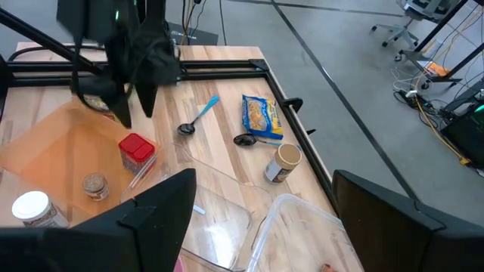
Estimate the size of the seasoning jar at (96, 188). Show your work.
Actual size: about 5.8 cm
Edges: (91, 173), (100, 199)
Apparent size = sqrt((100 - 91)^2 + (199 - 173)^2) = 28 px
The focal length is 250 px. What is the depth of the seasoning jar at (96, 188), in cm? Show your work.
Depth = focal length * actual size / apparent size = 250 * 5.8 / 28 = 51.8 cm
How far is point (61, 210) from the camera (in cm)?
47.9
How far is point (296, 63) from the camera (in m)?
2.626
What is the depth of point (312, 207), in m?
0.625
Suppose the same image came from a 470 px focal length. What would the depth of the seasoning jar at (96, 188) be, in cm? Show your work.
Depth = focal length * actual size / apparent size = 470 * 5.8 / 28 = 97.4 cm
